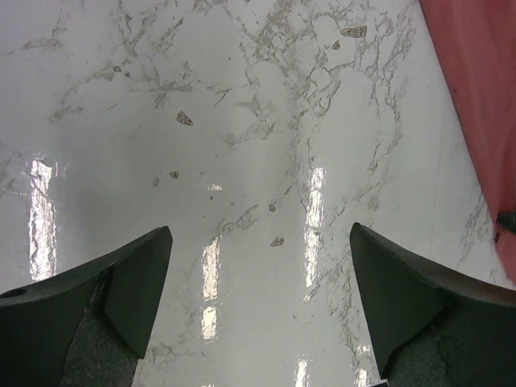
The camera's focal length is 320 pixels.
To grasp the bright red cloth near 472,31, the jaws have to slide right.
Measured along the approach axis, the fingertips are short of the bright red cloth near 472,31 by 22 centimeters.
